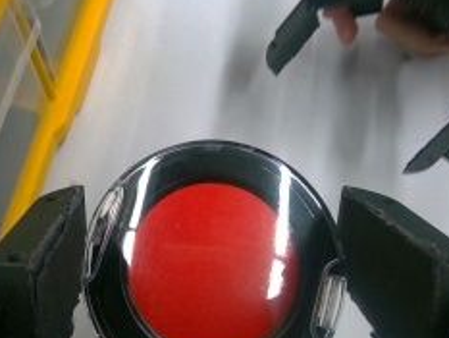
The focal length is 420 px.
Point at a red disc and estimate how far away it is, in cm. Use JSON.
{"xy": [212, 261], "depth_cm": 8.4}
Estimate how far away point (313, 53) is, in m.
0.307
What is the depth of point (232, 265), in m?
0.084
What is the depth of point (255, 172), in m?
0.088
